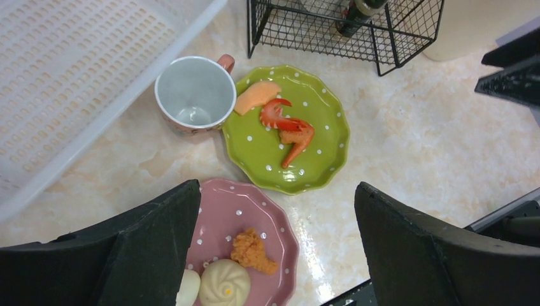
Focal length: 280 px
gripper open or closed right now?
Open
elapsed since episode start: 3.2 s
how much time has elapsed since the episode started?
3.2 s
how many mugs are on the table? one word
One
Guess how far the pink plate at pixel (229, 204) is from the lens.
~35.5 cm
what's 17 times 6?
102
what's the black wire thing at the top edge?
It's a black wire rack or basket.
